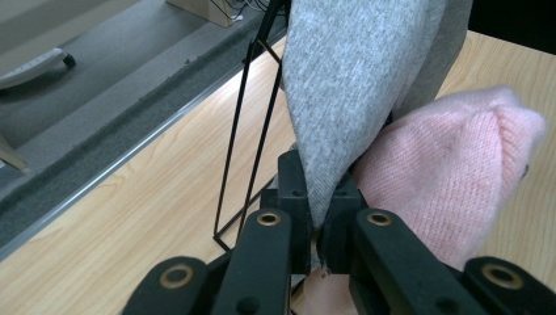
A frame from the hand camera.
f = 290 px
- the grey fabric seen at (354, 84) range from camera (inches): 3.2
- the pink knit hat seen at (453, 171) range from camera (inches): 4.0
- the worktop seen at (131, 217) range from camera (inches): 12.3
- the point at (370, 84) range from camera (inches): 3.2
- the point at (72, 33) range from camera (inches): 40.7
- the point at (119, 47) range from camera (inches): 59.7
